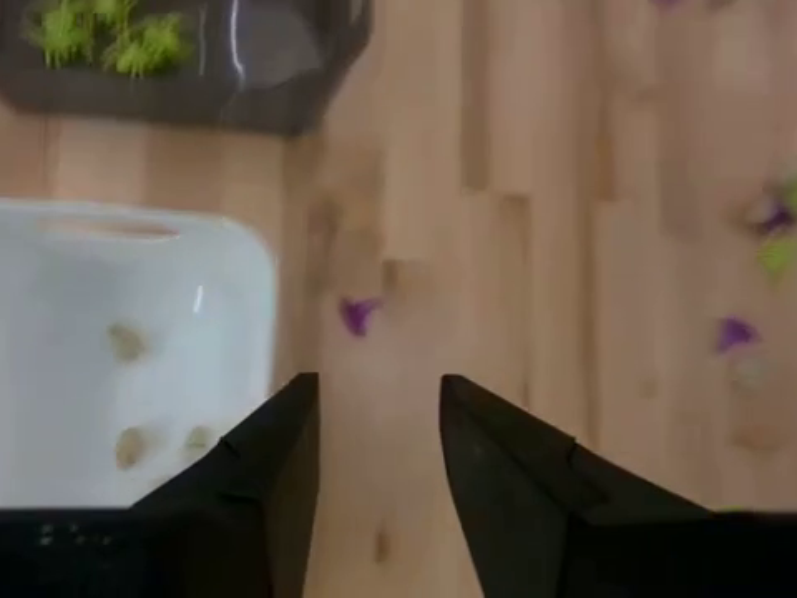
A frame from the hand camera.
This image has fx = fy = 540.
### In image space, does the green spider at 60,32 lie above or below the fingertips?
above

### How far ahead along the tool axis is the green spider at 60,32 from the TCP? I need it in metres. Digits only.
0.213

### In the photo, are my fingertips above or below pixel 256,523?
above

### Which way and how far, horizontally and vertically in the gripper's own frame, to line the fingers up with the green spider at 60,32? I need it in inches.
left 6.0, then up 3.7

